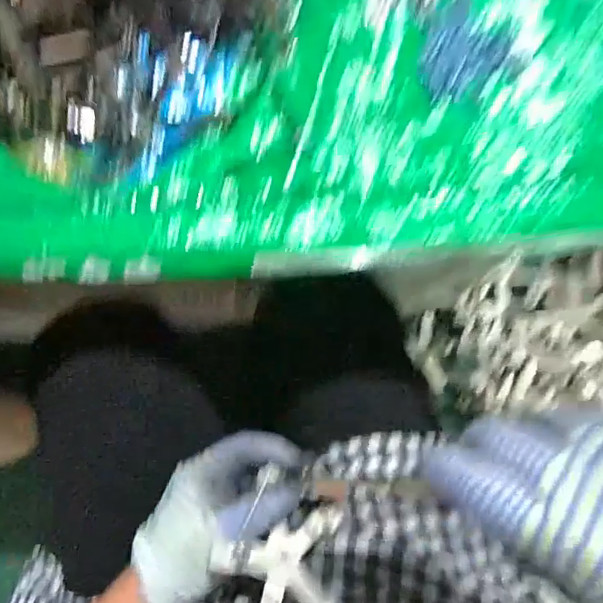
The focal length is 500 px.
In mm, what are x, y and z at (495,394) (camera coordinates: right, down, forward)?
(248, 126, 681)

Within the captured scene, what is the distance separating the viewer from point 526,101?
1.189 ft

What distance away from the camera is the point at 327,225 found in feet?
1.04

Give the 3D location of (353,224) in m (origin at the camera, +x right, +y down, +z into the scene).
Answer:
(0.029, -0.045, 0.320)

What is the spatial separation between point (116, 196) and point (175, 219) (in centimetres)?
3.8

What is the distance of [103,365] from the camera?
38.4cm

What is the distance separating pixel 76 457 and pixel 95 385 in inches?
2.36

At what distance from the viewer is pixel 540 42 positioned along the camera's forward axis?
1.222ft

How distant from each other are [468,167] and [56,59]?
0.26m

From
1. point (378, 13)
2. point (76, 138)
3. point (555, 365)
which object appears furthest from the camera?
point (555, 365)

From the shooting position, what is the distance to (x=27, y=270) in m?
0.27

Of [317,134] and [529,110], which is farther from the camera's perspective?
[529,110]

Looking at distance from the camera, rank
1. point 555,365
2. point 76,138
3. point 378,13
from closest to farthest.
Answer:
point 76,138
point 378,13
point 555,365

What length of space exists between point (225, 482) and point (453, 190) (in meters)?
0.23

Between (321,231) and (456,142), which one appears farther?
(456,142)

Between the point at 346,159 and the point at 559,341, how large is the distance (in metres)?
0.50

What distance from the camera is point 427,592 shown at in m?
0.32

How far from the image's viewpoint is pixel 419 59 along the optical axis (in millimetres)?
357

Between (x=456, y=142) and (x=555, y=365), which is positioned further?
(x=555, y=365)

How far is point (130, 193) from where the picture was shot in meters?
0.30

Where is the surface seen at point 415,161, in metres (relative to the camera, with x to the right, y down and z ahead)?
(0.067, -0.083, 0.336)

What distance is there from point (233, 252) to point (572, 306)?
1.807ft

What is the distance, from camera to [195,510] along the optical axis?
0.28 m
